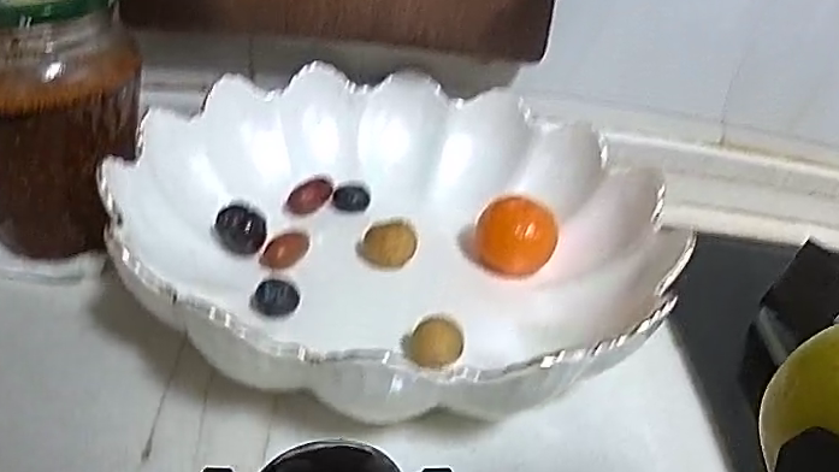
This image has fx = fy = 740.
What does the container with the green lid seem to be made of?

Its clear body seems to be made of glass.

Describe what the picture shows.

A white bowl with a wavy rim sits on a light countertop, holding one round orange item and several smaller tan, reddish-brown and dark ones, with part of a container of reddish-brown contents beside it.

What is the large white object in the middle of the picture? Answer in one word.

Bowl

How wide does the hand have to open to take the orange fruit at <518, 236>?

~1.7 inches

